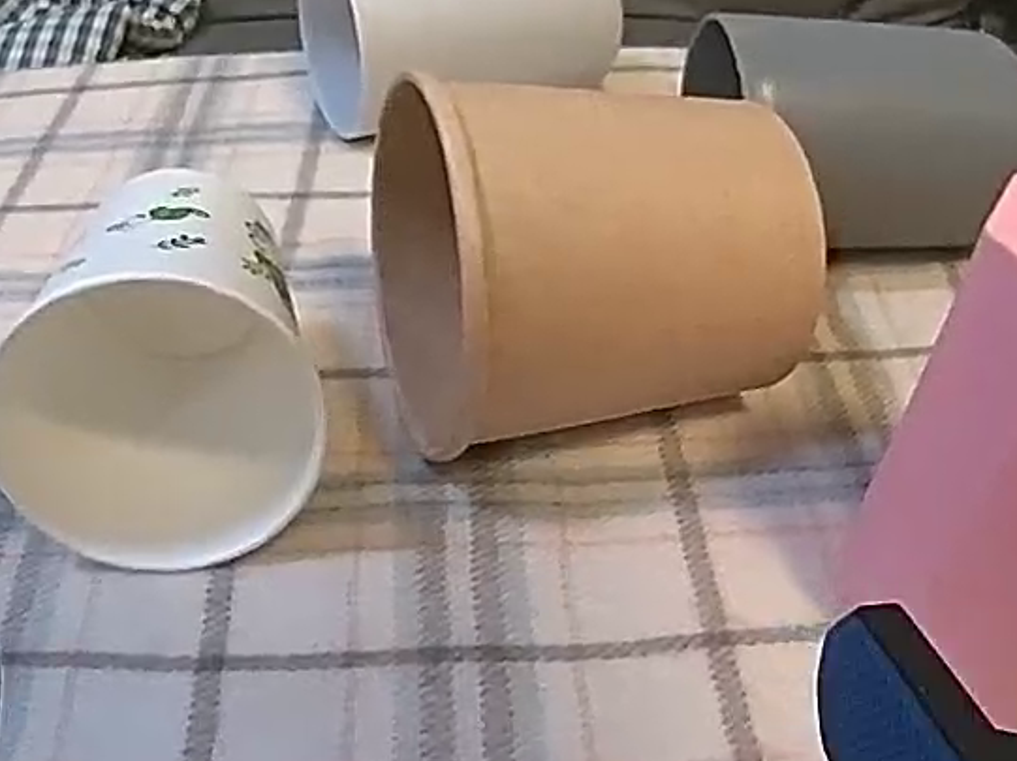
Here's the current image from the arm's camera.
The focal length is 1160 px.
**Question:** What is the depth value of the brown paper cup located at (578, 258) (cm)?
**Answer:** 22.8 centimetres

**Question:** Not the length, the width: how wide is the brown paper cup located at (578, 258) (cm)?
**Answer:** 7.1 centimetres

**Question:** Is the grey cup located at (912, 123) nearer the camera than the white cup located at (149, 410), or is it the reverse?
**Answer:** the white cup

